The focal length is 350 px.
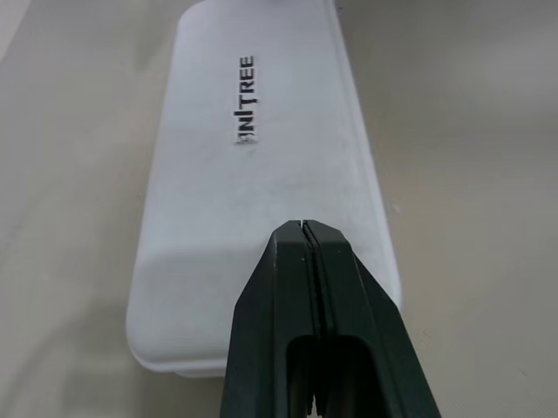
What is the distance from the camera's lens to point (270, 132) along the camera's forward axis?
11.6 centimetres

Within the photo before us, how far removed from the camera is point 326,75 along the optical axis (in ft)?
0.422

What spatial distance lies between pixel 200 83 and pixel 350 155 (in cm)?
6.8

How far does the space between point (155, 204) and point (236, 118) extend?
0.134ft

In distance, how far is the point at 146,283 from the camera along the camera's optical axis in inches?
3.93

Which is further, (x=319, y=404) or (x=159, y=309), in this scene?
(x=159, y=309)

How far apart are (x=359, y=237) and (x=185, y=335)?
2.11 inches

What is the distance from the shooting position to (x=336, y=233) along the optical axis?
0.262 feet

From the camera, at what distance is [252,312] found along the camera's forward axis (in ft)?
0.204

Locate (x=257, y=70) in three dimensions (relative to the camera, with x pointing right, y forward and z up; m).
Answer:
(-0.008, 0.131, 0.054)

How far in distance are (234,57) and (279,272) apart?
105mm

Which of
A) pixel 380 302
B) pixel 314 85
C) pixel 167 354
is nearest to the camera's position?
pixel 380 302

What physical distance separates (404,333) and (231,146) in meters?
0.081

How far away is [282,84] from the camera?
0.414ft

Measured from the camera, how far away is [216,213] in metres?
0.108

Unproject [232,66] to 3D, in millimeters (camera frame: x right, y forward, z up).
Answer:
(-18, 136, 57)

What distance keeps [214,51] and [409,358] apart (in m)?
0.135

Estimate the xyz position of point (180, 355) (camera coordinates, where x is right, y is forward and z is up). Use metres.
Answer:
(-0.026, 0.089, -0.038)

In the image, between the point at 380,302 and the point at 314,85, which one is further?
the point at 314,85

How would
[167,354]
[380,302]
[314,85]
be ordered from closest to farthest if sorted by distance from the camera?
1. [380,302]
2. [167,354]
3. [314,85]

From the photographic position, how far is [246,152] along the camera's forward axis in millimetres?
115

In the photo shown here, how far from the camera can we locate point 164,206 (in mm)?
113
